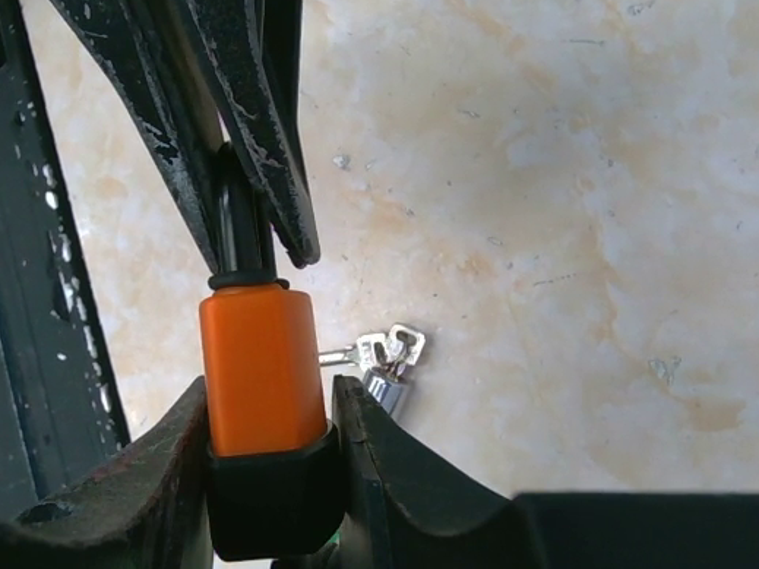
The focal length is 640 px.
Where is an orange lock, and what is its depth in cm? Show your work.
Location: (261, 344)
Opposite edges: (255, 286), (271, 452)
Size in pixels = sqrt((271 - 255)^2 + (452 - 286)^2) = 167 px
Physical size: about 2.6 cm
Depth = focal length * physical size / size in pixels = 640 * 2.6 / 167 = 10.0 cm
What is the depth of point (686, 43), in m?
0.263
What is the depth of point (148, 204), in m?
0.359
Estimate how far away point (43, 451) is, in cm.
37.5
